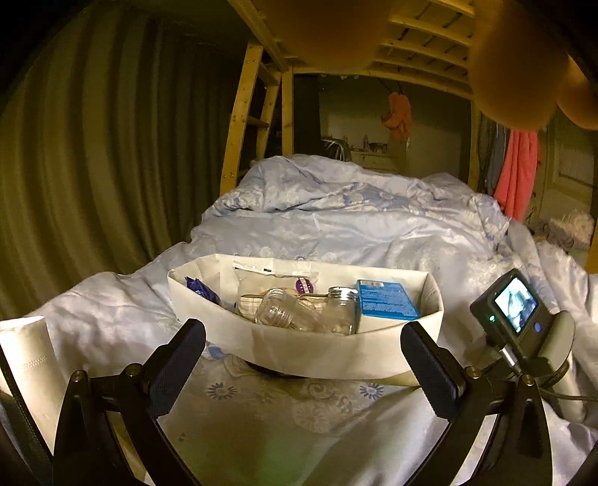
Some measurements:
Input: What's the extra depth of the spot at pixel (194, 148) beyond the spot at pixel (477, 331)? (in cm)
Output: 139.5 centimeters
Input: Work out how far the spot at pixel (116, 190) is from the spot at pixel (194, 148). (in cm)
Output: 97.3 centimeters
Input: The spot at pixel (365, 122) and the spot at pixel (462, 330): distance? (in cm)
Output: 291.7 centimeters
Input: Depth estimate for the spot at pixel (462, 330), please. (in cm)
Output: 26.1 centimeters
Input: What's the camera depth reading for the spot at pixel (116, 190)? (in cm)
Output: 85.9 centimeters
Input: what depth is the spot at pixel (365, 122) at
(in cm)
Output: 249.5 centimeters
